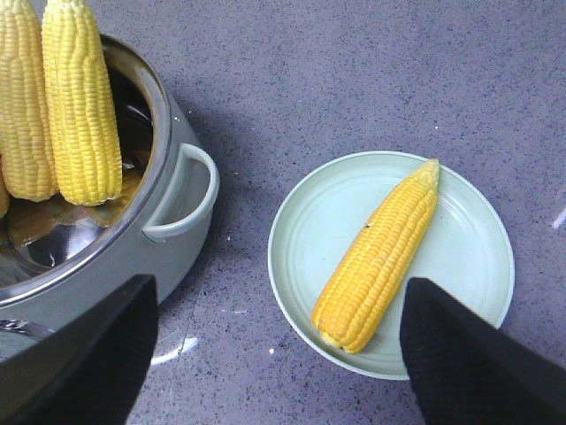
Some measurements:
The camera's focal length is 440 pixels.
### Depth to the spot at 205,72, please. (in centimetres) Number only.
51.9

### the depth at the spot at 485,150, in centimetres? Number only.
43.0

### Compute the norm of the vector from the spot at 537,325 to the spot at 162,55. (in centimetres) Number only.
48.3

